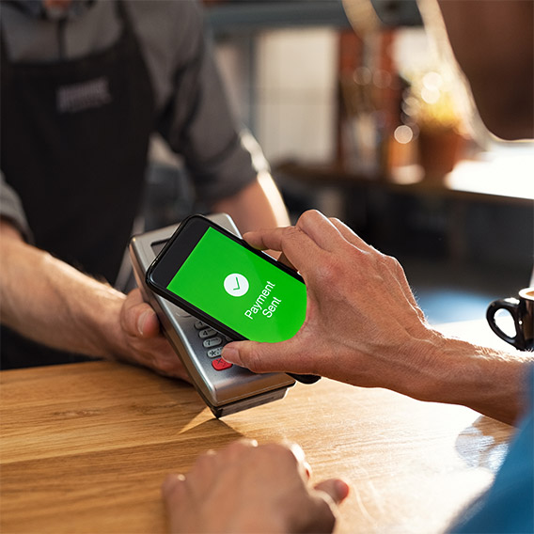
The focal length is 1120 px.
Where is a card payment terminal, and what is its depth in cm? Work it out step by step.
Pixel: (203, 339)
Edges: (137, 236), (246, 407)
Apparent span = √((246 − 137)² + (407 − 236)²) = 203 px
Real span ≈ 14.8 cm
Distance = focal length × real span ÷ apparent span = 1120 × 14.8 ÷ 203 = 81.7 cm
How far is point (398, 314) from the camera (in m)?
0.770
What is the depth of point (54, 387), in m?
0.872
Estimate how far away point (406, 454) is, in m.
0.756
